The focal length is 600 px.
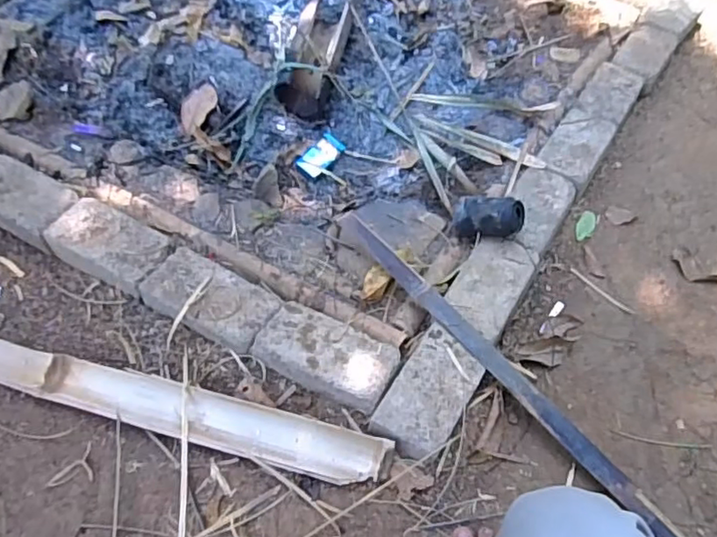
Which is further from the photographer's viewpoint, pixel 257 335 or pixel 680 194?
pixel 680 194

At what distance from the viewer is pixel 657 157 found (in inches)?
52.06

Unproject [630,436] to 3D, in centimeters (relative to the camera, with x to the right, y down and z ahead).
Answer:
(42.0, 26.2, 88.9)

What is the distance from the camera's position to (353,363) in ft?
2.866

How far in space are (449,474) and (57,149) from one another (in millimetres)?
952

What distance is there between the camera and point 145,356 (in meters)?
0.965

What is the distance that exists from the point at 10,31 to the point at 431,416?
50.53 inches

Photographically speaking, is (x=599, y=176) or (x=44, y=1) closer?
(x=599, y=176)

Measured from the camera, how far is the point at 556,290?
106.4 centimetres

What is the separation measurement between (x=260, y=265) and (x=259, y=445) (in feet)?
1.037

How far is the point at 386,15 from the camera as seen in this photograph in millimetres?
1562

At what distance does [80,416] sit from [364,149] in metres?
0.761

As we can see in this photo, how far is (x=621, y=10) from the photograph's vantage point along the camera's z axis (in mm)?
1596

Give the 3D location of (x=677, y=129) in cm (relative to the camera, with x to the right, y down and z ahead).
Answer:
(73.5, -31.3, 139.3)

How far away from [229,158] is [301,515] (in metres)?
0.753

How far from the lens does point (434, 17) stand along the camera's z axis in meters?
1.638

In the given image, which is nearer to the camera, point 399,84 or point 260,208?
point 260,208

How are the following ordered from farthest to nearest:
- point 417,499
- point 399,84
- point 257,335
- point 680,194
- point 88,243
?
point 399,84, point 680,194, point 88,243, point 257,335, point 417,499

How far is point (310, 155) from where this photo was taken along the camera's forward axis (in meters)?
1.308

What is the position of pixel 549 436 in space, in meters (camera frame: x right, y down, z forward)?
(0.287, 0.255, 0.871)

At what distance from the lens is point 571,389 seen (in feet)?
3.096

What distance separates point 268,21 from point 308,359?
900 mm

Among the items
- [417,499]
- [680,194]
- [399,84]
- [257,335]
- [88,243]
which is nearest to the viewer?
[417,499]
